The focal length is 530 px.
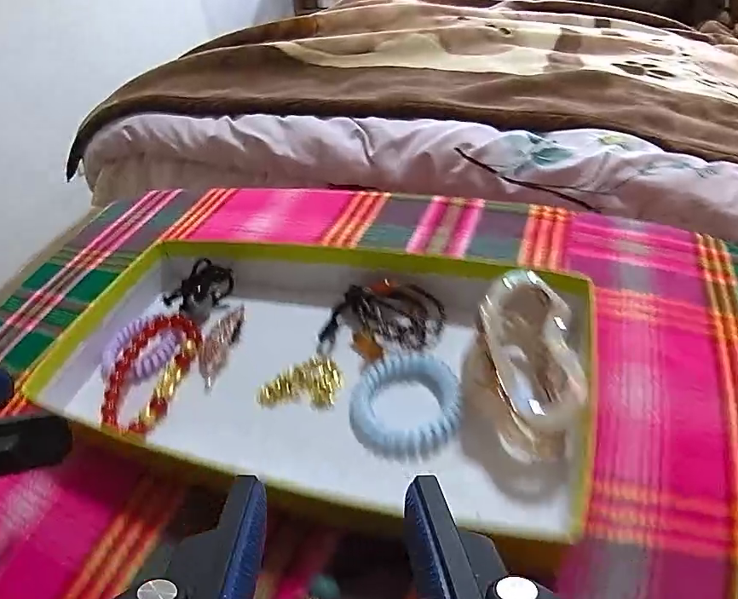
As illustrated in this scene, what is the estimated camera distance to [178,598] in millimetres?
66

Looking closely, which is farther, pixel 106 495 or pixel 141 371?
pixel 141 371

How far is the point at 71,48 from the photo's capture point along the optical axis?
1.325 metres

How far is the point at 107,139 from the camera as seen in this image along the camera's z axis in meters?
0.800

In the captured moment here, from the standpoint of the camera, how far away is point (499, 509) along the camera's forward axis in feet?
0.654

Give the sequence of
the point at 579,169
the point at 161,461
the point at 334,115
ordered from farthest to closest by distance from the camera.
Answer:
the point at 334,115, the point at 579,169, the point at 161,461

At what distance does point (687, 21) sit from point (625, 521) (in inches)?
95.21

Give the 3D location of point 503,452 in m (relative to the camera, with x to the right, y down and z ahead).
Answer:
(0.060, 0.066, 0.221)

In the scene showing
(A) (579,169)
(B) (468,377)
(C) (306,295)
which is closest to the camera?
(B) (468,377)

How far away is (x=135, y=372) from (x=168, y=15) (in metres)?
1.898

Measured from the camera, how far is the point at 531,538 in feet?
0.516

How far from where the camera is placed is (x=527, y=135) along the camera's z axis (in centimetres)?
62.5

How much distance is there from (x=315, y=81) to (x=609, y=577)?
33.84 inches

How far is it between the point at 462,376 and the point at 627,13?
6.077 ft

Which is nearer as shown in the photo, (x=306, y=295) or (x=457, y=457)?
(x=457, y=457)

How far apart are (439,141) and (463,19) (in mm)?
792

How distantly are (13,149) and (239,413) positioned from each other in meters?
1.452

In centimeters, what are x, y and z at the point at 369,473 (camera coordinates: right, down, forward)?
(0.1, 7.5, 21.9)

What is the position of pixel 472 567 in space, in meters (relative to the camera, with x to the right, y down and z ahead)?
(0.018, 0.045, 0.080)

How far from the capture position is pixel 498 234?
1.184 ft

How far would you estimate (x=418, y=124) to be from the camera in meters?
0.674

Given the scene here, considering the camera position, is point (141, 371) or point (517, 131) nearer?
point (141, 371)

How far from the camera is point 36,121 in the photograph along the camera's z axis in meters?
1.275
